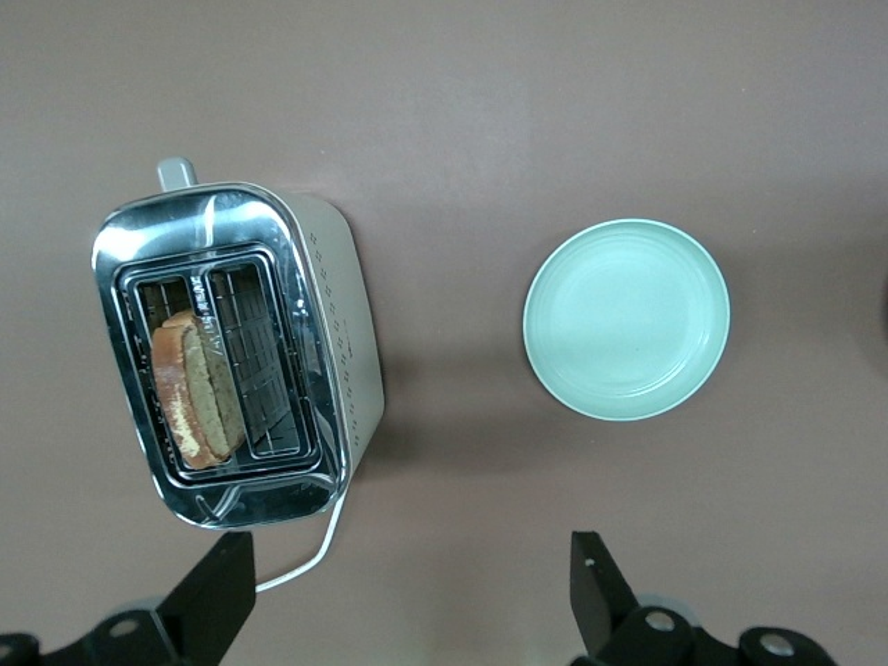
If the gripper fingers can only open to 10 inches, is the pale green plate located at (627, 308) too wide to fit between them? Format: JSON

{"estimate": false}

If the robot picked up the toaster located at (244, 255), which horizontal direction would it need to carry it to reach the pale green plate located at (627, 308)? Format: JSON

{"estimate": "right"}

Relative to where the toaster located at (244, 255) is, is the pale green plate located at (627, 308) farther from the lens or closer to it? Format: JSON

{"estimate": "farther"}

